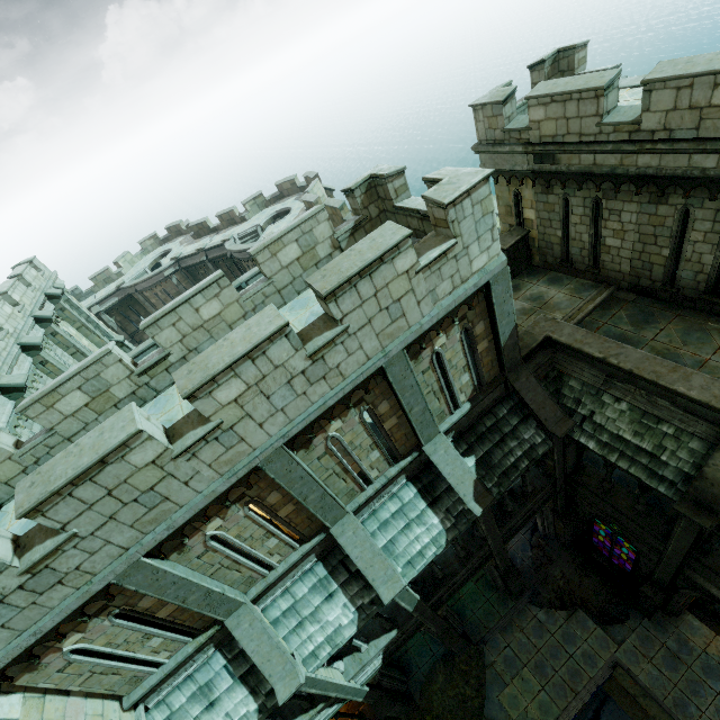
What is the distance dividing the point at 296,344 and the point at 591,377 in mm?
8726

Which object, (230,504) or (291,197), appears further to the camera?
(291,197)

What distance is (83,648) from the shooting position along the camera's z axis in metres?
7.08

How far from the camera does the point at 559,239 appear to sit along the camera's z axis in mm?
12469

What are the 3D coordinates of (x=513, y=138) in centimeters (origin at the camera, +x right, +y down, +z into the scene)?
(480, -690, 1124)

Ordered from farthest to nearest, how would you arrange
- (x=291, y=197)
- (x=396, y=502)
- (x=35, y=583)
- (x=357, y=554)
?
(x=291, y=197)
(x=396, y=502)
(x=357, y=554)
(x=35, y=583)

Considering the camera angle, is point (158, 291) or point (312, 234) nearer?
point (312, 234)

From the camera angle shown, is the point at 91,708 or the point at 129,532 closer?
the point at 129,532

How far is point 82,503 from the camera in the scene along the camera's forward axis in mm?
5633

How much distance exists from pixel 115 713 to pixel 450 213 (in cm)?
1308

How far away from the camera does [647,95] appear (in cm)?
795

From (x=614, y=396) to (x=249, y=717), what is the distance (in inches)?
501

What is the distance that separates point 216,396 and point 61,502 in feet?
8.85

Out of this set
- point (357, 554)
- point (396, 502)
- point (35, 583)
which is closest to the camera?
point (35, 583)

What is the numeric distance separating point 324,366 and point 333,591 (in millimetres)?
6612

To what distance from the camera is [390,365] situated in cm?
775

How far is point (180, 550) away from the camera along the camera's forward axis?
7320 mm

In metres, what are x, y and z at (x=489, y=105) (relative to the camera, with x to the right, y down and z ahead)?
(4.03, -7.91, 11.17)

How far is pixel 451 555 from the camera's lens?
39.5ft

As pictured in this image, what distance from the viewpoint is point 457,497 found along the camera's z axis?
1033cm

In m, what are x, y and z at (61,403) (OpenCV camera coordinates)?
(-6.60, 0.96, 7.96)

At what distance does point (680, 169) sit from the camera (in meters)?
8.31

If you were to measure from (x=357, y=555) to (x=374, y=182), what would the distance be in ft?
31.5
